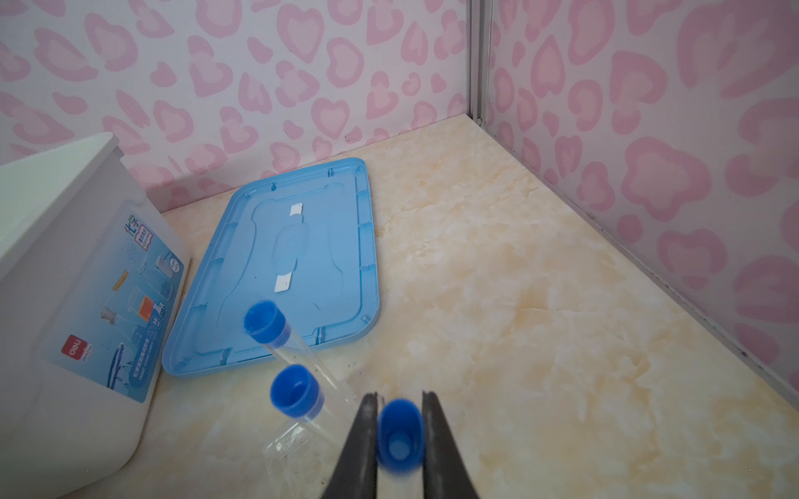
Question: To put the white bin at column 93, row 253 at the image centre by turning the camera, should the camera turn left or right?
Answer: Left.

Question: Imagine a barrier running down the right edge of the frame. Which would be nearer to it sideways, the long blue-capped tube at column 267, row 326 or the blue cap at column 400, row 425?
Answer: The blue cap.

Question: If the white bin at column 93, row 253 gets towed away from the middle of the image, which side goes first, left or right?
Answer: Left.

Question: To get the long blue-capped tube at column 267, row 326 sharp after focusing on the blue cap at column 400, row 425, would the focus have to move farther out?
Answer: Yes.

